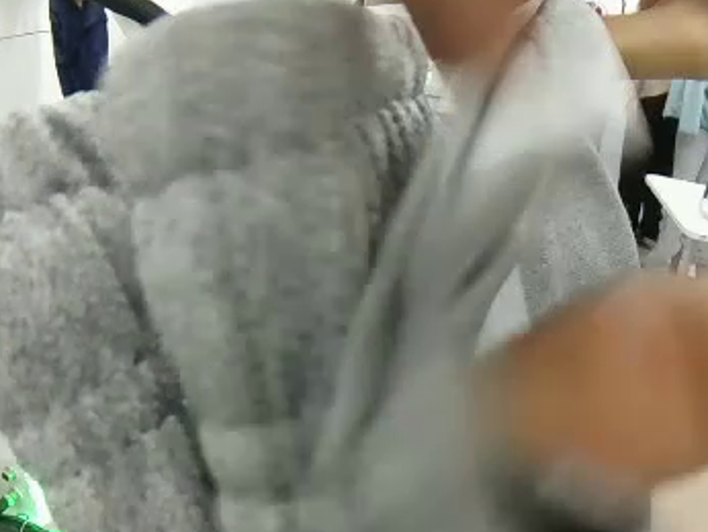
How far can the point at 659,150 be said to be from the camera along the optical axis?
3704 millimetres

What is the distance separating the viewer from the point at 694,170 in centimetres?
349.3

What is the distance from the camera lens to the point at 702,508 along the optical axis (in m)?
0.670

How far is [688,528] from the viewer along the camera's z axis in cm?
63.9

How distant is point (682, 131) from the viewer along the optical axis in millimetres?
3480
